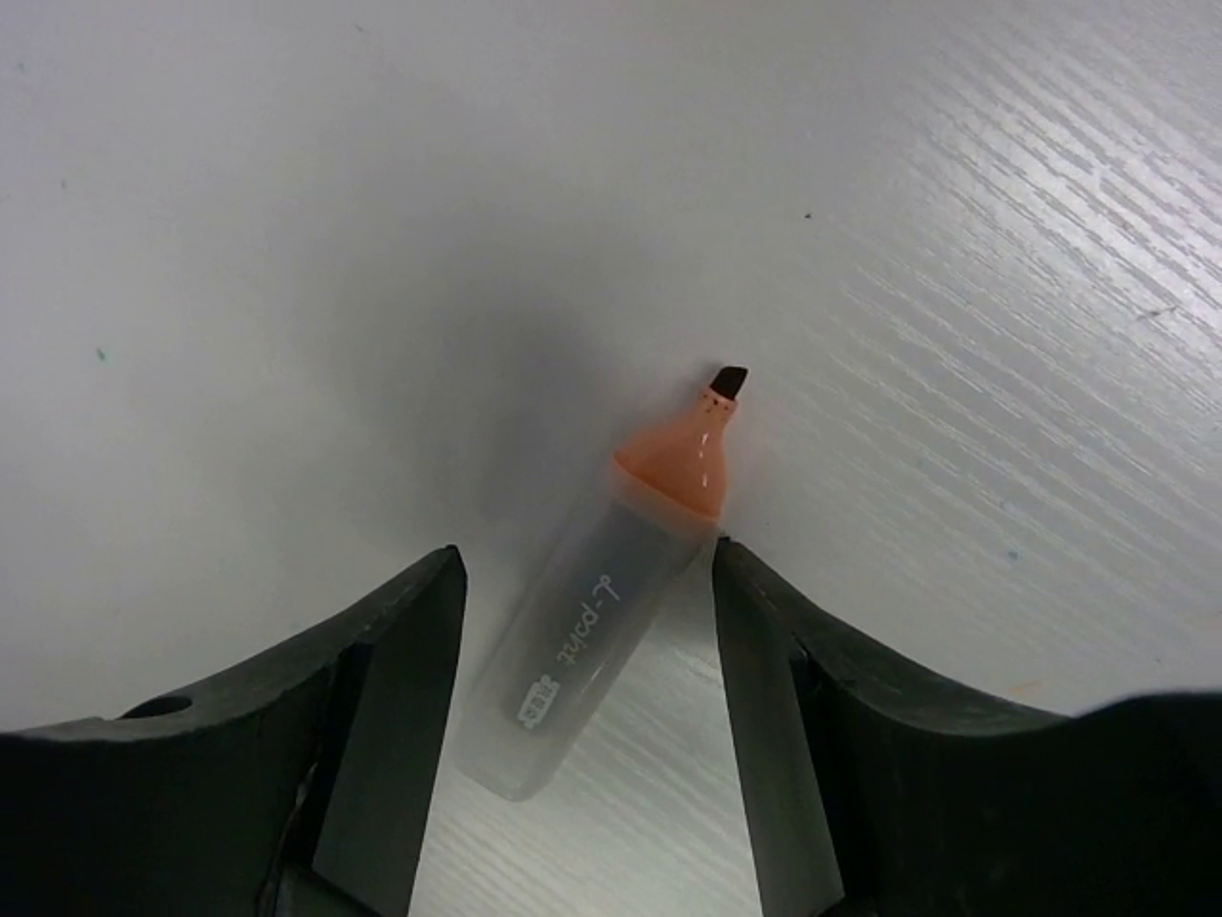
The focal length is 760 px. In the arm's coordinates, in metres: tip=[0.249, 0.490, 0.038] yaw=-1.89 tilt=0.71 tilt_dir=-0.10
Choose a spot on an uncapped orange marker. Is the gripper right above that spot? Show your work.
Uncapped orange marker: at (594, 640)
Spot straight below the gripper: (588, 561)
Offset right in the image ≈ 0.002 m
Offset up in the image ≈ -0.015 m
Image right, in the arm's axes = (cos(yaw), sin(yaw)) = (cos(-1.89), sin(-1.89)) = (-0.314, -0.949)
Image up, in the arm's axes = (-sin(yaw), cos(yaw)) = (0.949, -0.314)
Move = offset right × image right + offset up × image up = 0.002 × (-0.314, -0.949) + (-0.015) × (0.949, -0.314) = (-0.015, 0.003) m
Target = tip + move = (0.249, 0.490) + (-0.015, 0.003) = (0.234, 0.493) m
Length of the move = √((-0.015)² + 0.003²) = 0.015 m
Lined up (within 0.02 m)? 0.015 < 0.02, so yes
